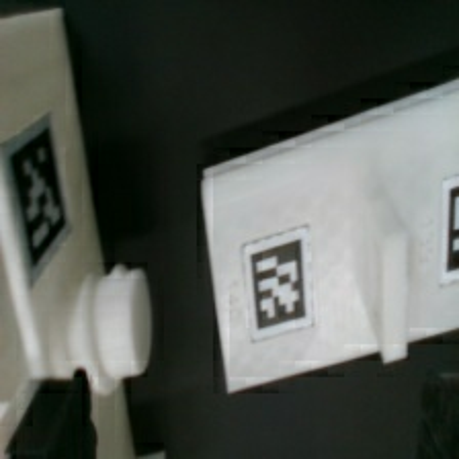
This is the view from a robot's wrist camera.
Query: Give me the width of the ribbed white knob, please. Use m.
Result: 0.019 metres
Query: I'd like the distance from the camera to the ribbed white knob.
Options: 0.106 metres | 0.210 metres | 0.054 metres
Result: 0.106 metres
